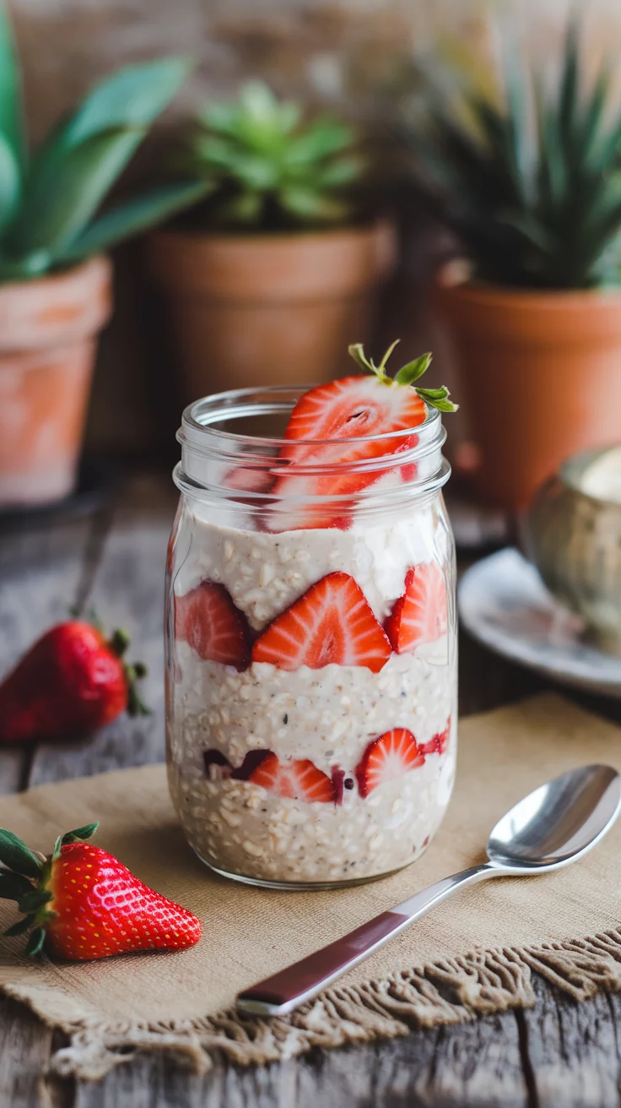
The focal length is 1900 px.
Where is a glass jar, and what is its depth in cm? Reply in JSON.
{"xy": [281, 636], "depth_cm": 45.5}
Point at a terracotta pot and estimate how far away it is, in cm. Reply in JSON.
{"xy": [270, 302], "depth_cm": 81.3}
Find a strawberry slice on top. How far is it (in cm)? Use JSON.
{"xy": [348, 437], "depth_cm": 45.8}
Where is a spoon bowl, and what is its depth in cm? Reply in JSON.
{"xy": [557, 820], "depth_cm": 50.3}
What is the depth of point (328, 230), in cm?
82.8
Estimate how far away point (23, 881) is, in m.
0.44
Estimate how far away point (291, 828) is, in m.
0.47
